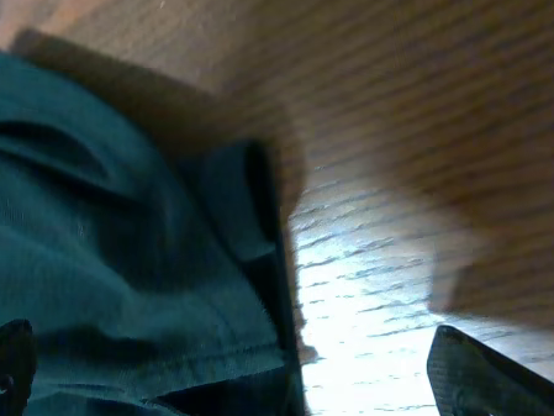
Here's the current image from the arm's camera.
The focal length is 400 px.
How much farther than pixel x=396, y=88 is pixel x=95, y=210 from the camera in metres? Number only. 0.027
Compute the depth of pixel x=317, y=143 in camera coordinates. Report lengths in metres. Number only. 0.111
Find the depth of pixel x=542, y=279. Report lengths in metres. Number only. 0.101
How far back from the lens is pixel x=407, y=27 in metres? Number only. 0.097
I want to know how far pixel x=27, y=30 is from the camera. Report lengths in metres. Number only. 0.136
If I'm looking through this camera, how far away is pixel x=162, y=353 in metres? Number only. 0.130
